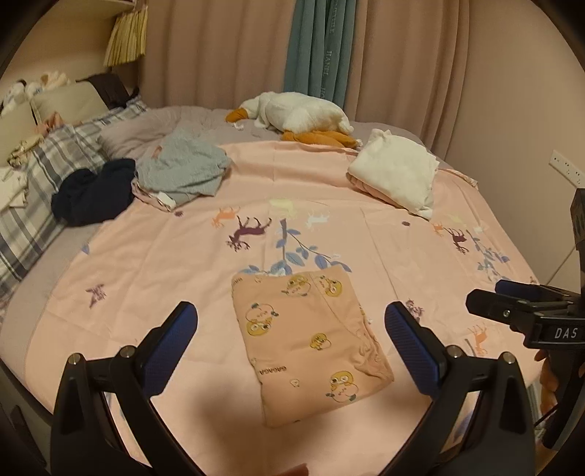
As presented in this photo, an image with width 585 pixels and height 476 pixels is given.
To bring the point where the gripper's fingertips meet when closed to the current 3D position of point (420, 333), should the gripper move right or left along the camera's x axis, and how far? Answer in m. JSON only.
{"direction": "right", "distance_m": 0.054}

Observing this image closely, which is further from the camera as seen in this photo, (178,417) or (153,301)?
(153,301)

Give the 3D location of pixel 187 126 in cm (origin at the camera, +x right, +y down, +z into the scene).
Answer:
(-52.8, -56.8, 94.0)

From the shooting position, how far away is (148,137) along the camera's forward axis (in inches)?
27.90

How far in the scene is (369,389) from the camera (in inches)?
9.64

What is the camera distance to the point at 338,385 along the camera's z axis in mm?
246

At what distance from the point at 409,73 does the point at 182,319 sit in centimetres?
170.4

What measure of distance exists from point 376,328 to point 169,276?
0.371m

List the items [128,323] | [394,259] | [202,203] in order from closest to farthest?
[128,323], [394,259], [202,203]

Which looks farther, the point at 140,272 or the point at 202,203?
the point at 202,203

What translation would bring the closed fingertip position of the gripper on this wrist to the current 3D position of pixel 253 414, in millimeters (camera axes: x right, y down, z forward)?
(-49, 180, 83)

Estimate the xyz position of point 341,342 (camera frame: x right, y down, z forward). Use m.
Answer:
(0.067, 0.142, 0.285)

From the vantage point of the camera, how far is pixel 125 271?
13.95 inches

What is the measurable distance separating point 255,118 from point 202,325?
1070 mm

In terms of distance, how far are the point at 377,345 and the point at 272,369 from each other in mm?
163

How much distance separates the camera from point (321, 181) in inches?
26.76

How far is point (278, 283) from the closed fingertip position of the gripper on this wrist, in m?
0.224

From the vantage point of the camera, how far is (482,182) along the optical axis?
3.625 ft

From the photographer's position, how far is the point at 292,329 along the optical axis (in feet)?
0.947

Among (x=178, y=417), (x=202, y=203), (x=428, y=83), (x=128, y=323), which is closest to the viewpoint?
(x=178, y=417)

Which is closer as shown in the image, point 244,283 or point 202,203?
point 244,283

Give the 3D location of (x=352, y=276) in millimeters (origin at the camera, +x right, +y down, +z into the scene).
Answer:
(113, 70, 411)

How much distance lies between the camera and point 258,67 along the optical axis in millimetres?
1062

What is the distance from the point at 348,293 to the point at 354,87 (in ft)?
4.382

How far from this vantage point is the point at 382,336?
31.3cm

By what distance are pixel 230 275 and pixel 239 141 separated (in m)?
0.630

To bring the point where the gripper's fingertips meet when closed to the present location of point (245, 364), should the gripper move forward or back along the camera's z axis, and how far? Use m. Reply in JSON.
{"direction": "forward", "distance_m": 0.137}
